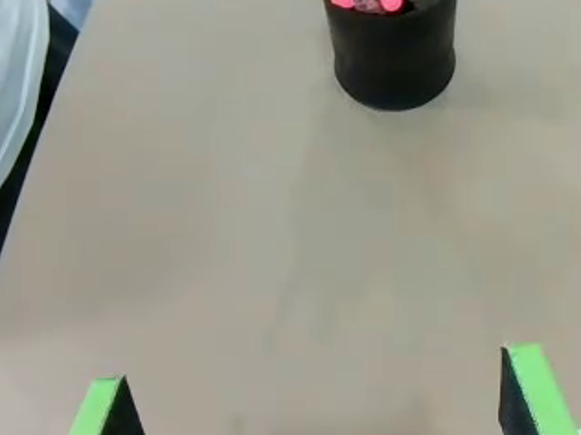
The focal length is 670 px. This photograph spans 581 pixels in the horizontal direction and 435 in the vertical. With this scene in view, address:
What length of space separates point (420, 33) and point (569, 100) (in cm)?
12.7

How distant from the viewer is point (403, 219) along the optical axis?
15.74 inches

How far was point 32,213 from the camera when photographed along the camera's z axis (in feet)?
1.47

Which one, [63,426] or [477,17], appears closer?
[63,426]

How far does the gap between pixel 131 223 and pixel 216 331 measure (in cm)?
9.5

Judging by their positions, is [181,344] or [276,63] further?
[276,63]

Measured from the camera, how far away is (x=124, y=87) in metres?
0.47

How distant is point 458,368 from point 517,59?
0.21 meters

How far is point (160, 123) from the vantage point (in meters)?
0.46

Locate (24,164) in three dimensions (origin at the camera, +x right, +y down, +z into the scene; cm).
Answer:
(-27.3, -5.3, 64.7)

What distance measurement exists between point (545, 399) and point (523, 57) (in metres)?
0.35

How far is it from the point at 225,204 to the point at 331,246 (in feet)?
0.24

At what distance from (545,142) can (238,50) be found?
0.726ft

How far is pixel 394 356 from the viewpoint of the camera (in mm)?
372

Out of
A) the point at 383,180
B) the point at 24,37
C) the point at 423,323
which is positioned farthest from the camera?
the point at 24,37

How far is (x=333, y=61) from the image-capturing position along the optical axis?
44.8cm

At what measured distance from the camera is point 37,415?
1.299 ft

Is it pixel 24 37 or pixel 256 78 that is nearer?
pixel 256 78

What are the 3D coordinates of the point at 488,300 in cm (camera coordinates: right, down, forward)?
(11.4, 4.8, 37.3)

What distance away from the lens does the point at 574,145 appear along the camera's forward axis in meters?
0.40

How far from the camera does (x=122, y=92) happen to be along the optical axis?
1.546 feet

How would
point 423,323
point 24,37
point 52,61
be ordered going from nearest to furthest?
point 423,323, point 24,37, point 52,61

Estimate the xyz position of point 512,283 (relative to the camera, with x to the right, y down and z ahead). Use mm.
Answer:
(129, 39, 374)
